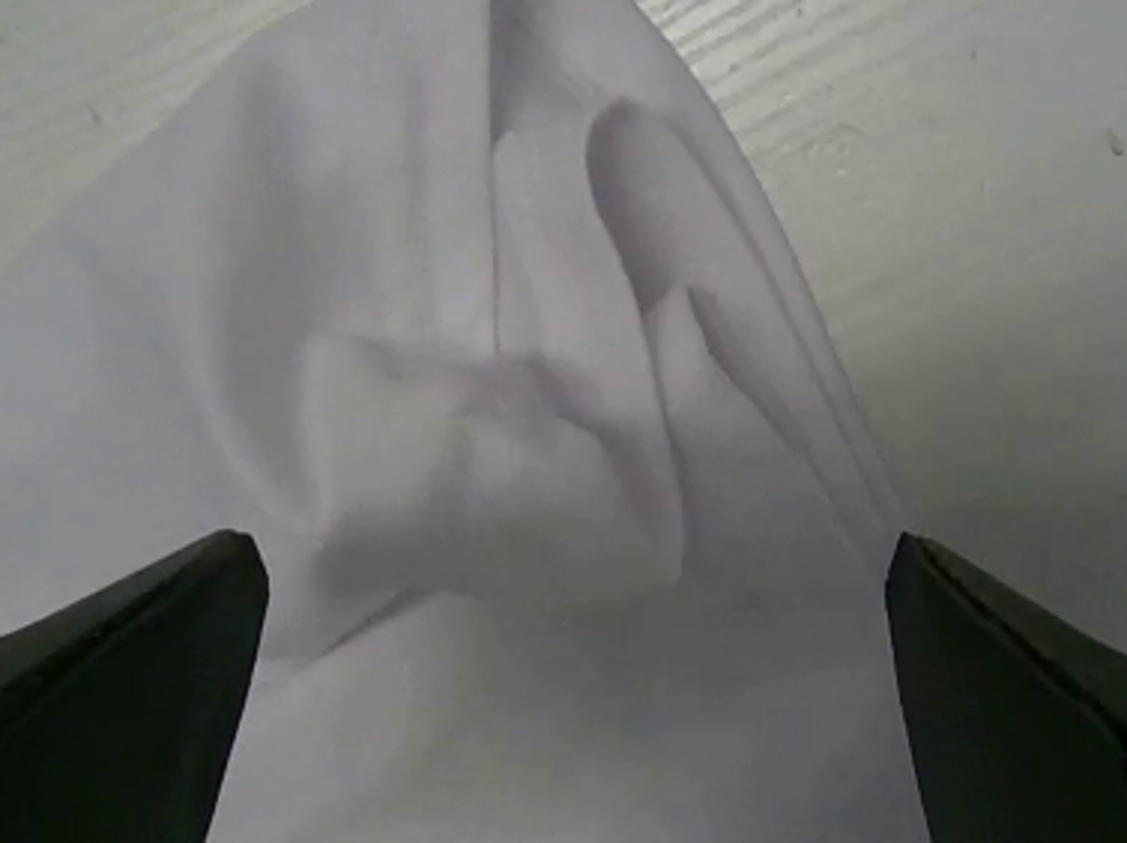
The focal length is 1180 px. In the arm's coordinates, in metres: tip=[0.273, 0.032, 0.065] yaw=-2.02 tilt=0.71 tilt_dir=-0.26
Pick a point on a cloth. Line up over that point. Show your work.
Cloth: pixel (437, 306)
Going straight down, the gripper lands at: (639, 469)
Error right in the image ≈ -0.037 m
Error up in the image ≈ 0.028 m
Image right, in the arm's axes = (cos(yaw), sin(yaw)) = (cos(-2.02), sin(-2.02)) = (-0.434, -0.901)
Image up, in the arm's axes = (-sin(yaw), cos(yaw)) = (0.901, -0.434)
Move = error right × image right + error up × image up = -0.037 × (-0.434, -0.901) + 0.028 × (0.901, -0.434) = (0.041, 0.021) m
New position = tip + move = (0.273, 0.032) + (0.041, 0.021) = (0.314, 0.053) m
Distance to move = √(0.041² + 0.021²) = 0.046 m
Already lined up (within 0.02 m)? 0.046 ≥ 0.02, so no
